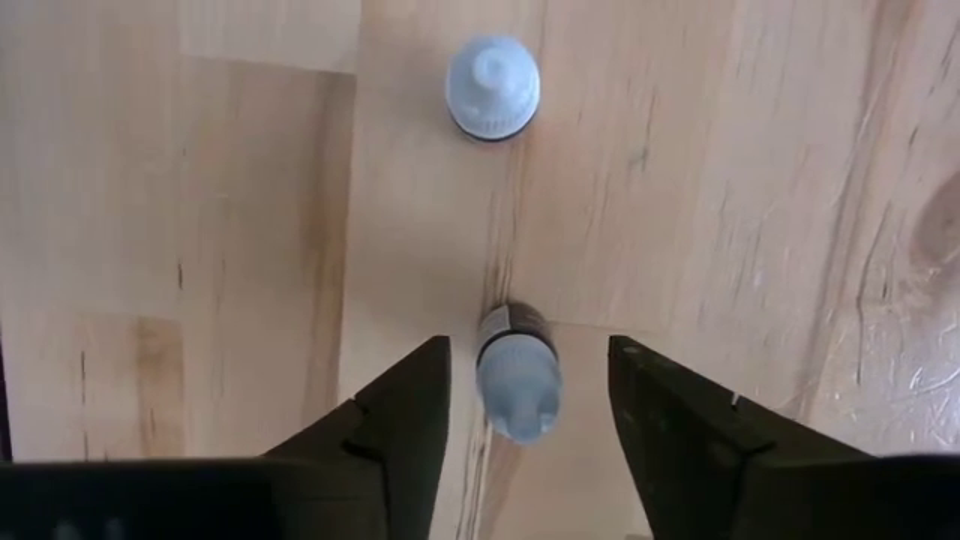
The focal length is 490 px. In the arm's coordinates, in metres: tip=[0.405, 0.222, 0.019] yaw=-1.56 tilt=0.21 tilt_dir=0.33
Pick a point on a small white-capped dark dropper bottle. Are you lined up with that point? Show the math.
Small white-capped dark dropper bottle: at (518, 368)
Where the gripper would land: (534, 354)
Error right in the picture ≈ -0.003 m
Error up in the picture ≈ 0.002 m
Picture right, in the arm's axes = (cos(yaw), sin(yaw)) = (cos(-1.56), sin(-1.56)) = (0.011, -1.000)
Picture up, in the arm's axes = (-sin(yaw), cos(yaw)) = (1.000, 0.011)
Move = error right × picture right + error up × picture up = -0.003 × (0.011, -1.000) + 0.002 × (1.000, 0.011) = (0.002, 0.003) m
Target = tip + move = (0.405, 0.222) + (0.002, 0.003) = (0.407, 0.225) m
Length of the move = √(0.002² + 0.003²) = 0.004 m
Lined up (within 0.02 m)? 0.004 < 0.02, so yes
